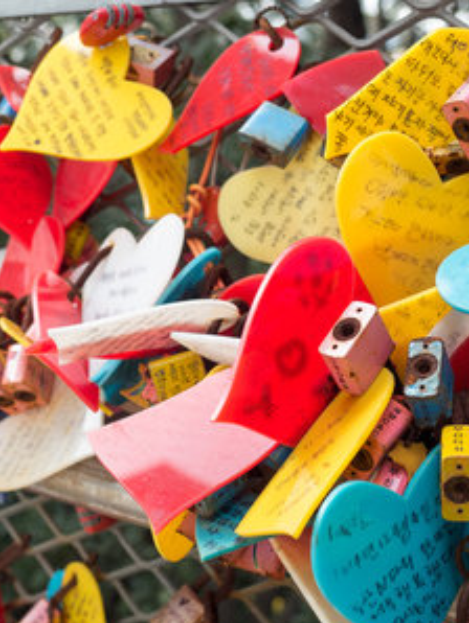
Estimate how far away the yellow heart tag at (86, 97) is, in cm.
61.7
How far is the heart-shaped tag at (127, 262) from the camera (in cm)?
56.6
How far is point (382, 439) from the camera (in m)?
0.420
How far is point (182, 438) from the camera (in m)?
0.452
